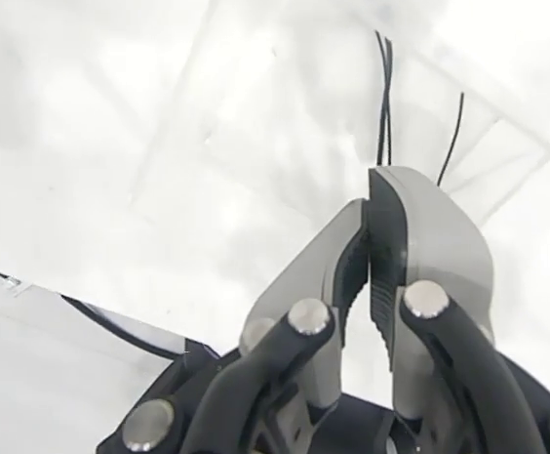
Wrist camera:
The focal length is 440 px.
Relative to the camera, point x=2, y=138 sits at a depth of 8 inches.
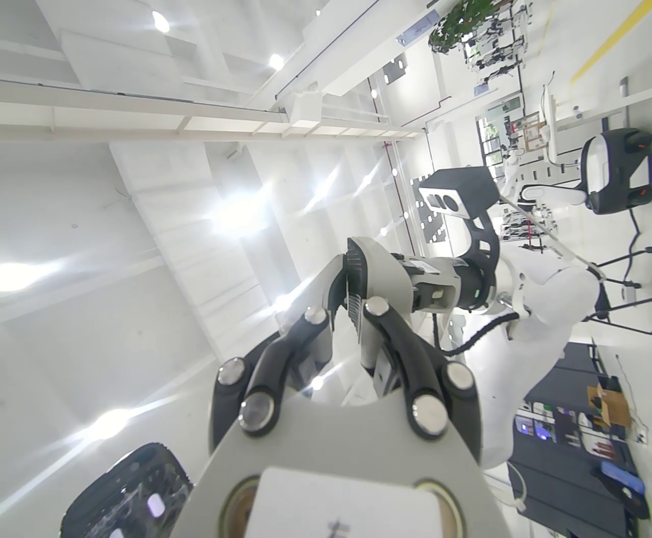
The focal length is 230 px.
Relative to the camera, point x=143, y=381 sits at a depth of 134 inches.
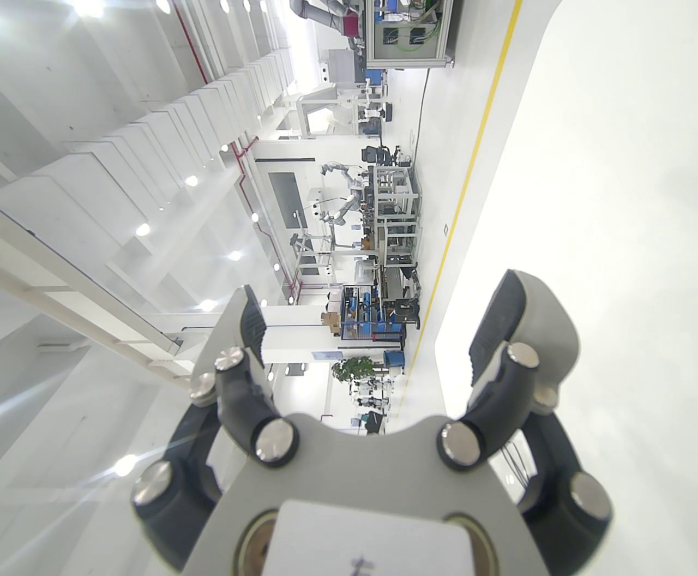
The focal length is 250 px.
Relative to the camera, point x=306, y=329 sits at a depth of 236 inches.
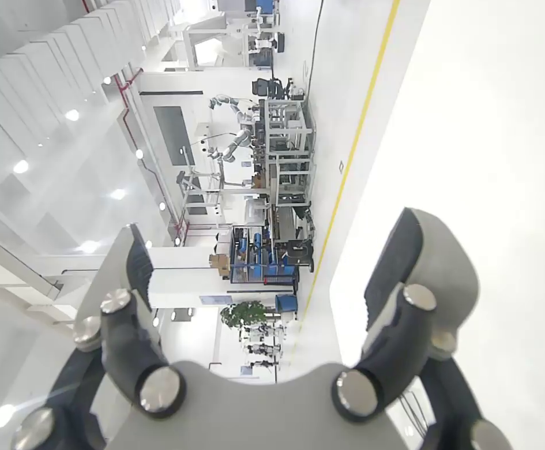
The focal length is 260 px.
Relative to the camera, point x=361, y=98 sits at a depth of 92 inches.
